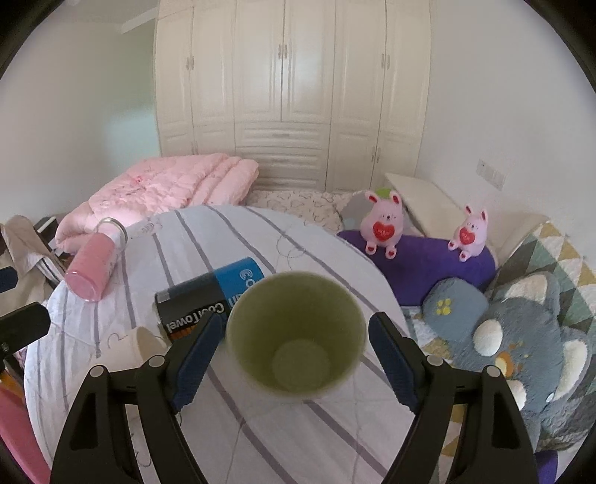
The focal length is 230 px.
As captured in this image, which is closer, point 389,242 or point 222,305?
point 222,305

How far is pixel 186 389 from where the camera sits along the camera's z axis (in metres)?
0.07

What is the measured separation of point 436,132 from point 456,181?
49.0 cm

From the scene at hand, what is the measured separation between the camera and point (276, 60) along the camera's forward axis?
51.39 inches

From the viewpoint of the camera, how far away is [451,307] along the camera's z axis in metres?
0.51

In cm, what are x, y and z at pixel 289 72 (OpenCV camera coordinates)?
(-2.7, -141.8, 136.9)

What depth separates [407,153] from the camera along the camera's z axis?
1.65 m

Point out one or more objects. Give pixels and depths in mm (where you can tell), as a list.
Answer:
- green cup [296, 335]
- striped round table [261, 428]: 149 mm
- purple cushion [421, 261]: 570 mm

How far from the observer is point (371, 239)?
1.873 feet

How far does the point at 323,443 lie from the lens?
13.9 cm

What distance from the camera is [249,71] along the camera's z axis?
137.3 centimetres

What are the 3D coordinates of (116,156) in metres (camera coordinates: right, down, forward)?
(-2.359, -1.315, 2.177)

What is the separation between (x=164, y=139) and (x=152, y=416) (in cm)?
236.0

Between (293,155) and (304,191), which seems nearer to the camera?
(304,191)

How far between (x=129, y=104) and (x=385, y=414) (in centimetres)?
370.9

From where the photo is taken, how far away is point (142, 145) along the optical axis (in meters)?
2.54

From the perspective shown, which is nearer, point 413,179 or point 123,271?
point 123,271

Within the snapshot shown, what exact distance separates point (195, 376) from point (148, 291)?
242 mm
